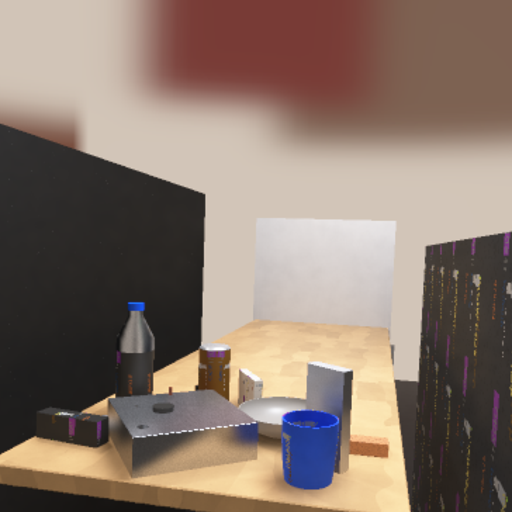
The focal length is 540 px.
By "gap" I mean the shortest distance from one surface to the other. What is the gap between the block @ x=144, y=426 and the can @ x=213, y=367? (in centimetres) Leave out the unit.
8.1
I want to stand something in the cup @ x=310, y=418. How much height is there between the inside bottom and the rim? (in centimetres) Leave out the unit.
8.4
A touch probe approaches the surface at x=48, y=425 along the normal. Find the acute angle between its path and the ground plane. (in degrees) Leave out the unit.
0
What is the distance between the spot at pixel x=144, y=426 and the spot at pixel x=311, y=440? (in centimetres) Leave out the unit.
25.6
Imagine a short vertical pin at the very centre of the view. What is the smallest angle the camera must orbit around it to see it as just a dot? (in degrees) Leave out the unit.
89
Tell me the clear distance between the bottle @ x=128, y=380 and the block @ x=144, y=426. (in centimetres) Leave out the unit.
2.8
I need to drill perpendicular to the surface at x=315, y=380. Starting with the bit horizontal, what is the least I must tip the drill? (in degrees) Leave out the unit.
0
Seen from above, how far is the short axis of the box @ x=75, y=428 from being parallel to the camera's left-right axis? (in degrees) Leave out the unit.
69
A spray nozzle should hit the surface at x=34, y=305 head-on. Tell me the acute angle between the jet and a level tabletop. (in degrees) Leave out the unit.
0
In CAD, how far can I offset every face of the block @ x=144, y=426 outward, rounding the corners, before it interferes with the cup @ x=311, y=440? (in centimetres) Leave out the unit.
5.9
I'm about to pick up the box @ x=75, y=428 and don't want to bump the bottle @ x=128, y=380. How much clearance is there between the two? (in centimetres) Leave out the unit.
9.4
